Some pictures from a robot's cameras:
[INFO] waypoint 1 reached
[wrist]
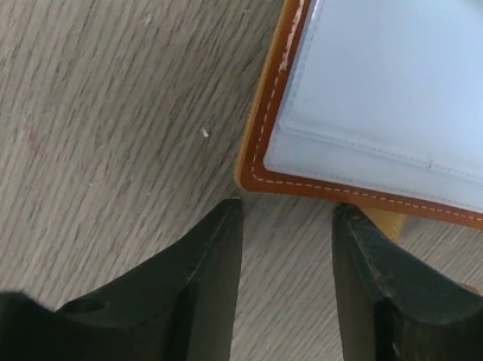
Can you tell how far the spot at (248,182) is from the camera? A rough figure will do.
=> roughly 12 centimeters
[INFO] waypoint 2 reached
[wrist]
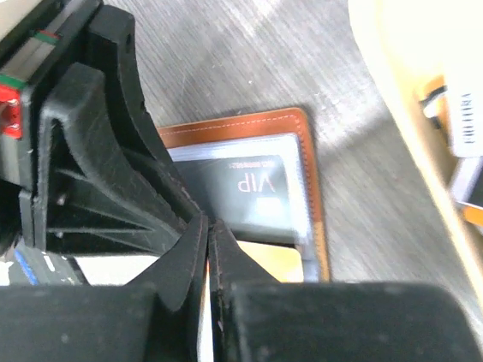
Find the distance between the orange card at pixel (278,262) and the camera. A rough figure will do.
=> roughly 19 centimeters
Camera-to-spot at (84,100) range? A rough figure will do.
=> roughly 11 centimeters
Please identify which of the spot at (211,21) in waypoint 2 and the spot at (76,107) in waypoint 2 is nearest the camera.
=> the spot at (76,107) in waypoint 2
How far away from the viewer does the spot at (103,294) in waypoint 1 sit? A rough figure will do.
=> roughly 8 centimeters
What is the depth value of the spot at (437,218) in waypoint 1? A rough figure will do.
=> roughly 14 centimeters
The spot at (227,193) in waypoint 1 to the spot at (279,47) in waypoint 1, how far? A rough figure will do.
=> roughly 5 centimeters
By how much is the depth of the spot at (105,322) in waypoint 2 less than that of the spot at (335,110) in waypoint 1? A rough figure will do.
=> 9 centimeters
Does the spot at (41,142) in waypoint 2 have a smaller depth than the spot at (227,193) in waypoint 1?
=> yes
